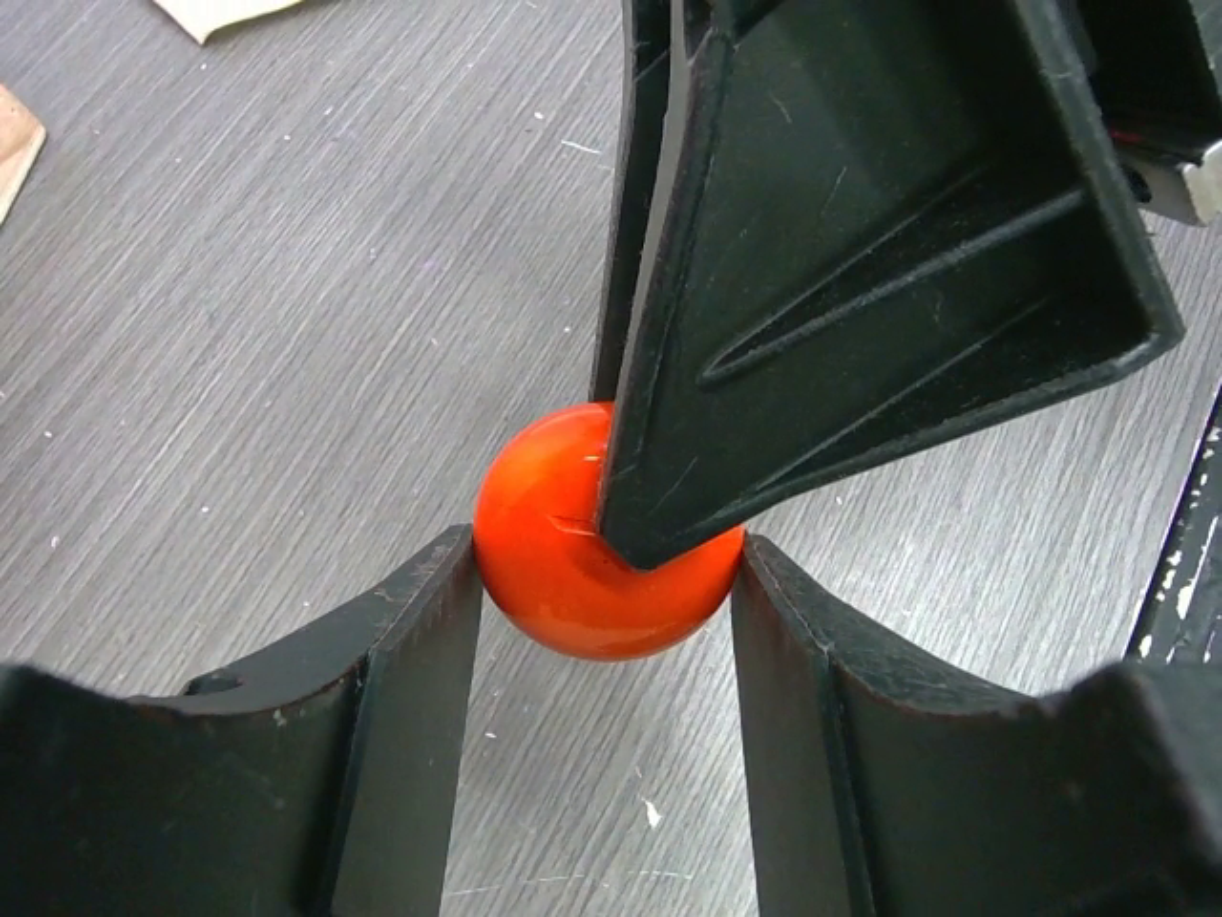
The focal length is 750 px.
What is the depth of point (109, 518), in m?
0.266
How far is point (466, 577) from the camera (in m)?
0.131
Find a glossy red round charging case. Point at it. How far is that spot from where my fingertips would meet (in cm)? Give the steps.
Where the fingertips would meet: at (599, 546), depth ≈ 14.9 cm
Glossy red round charging case: at (564, 554), depth ≈ 12.8 cm
Ahead = object depth − fingertip depth = 12.8 − 14.9 = -2.1 cm
Right of the fingertips ≈ -0.6 cm
Down from the fingertips ≈ -0.1 cm
Total distance = √(ahead² + right² + down²) = √((-2.1)² + (-0.6)² + (-0.1)²) = 2.2 cm
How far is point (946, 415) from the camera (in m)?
0.099
